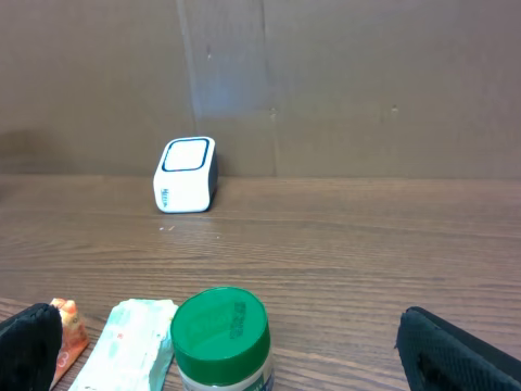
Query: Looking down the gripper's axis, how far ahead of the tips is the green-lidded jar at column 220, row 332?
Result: 9.6 cm.
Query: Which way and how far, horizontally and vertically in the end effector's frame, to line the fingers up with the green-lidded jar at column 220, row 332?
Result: Left: 0.7 cm and down: 10.4 cm.
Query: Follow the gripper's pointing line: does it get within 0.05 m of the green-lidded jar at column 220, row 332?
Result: No.
